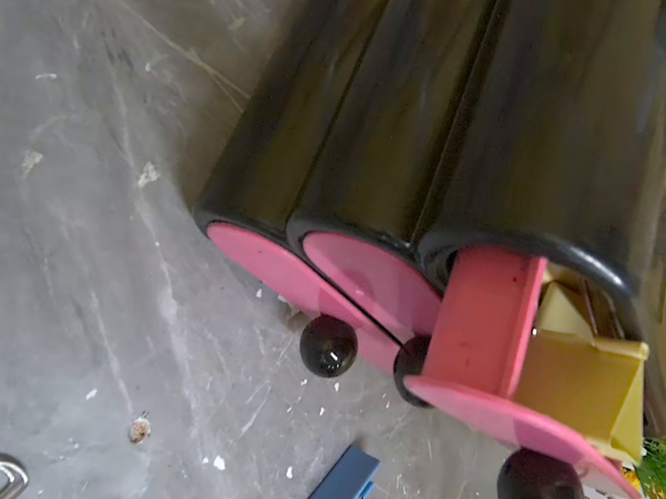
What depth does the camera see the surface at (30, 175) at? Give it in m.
0.190 meters

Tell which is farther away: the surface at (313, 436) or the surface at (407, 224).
the surface at (313, 436)

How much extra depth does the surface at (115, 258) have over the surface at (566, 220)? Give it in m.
0.087 meters

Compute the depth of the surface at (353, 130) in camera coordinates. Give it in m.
0.187 meters

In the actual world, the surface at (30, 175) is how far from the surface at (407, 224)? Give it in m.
0.136 meters

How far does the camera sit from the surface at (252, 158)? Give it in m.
0.217 meters

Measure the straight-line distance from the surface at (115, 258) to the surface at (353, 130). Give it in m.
0.110 meters

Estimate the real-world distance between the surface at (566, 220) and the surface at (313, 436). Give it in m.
0.232 meters

